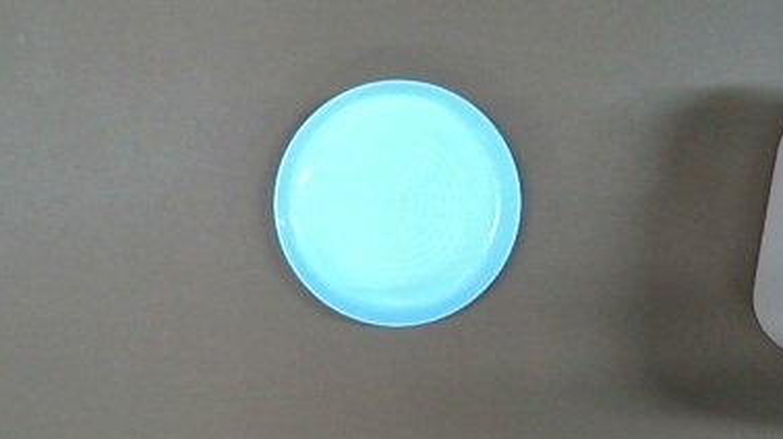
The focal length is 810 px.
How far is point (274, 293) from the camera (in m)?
0.632
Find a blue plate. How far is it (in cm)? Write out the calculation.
Location: (396, 187)
Edges: (311, 290), (485, 116)
Size in the image = √((485 − 311)² + (290 − 116)²) = 246 px
Physical size ≈ 18.6 cm
Distance = focal length × physical size / size in the image = 810 × 18.6 / 246 = 61.2 cm
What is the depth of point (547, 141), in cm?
62.0
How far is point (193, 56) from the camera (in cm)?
62.2
